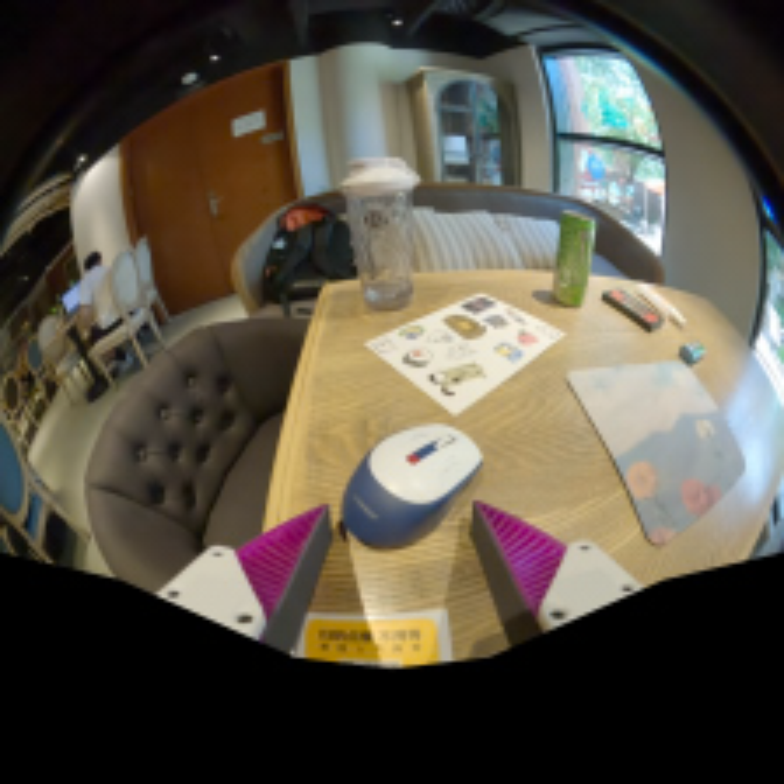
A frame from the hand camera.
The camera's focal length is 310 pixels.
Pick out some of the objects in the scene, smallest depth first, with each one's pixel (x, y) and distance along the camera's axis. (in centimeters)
1. yellow sign card: [407, 638], 13.9 cm
2. blue and white mouse: [404, 484], 18.7 cm
3. clear plastic cup: [379, 190], 30.5 cm
4. green can: [575, 239], 34.3 cm
5. white sticker sheet: [460, 351], 34.4 cm
6. brown tufted armchair: [180, 467], 46.3 cm
7. black backpack: [299, 264], 105.4 cm
8. striped cushion: [442, 243], 106.5 cm
9. striped cushion: [533, 239], 110.2 cm

